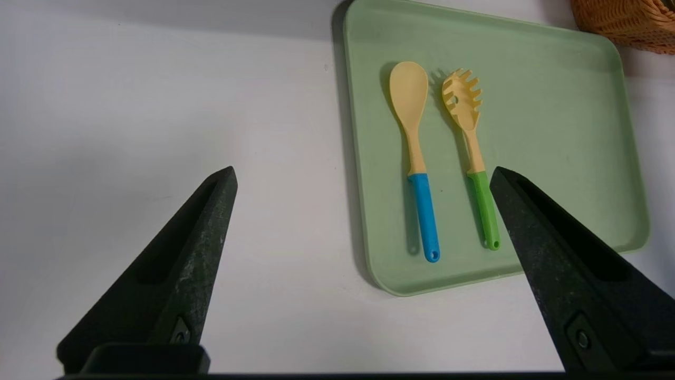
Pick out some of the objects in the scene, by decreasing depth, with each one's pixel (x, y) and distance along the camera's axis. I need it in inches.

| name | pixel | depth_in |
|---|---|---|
| green tray | [555, 108] | 15.2 |
| blue handled spoon | [408, 84] | 12.3 |

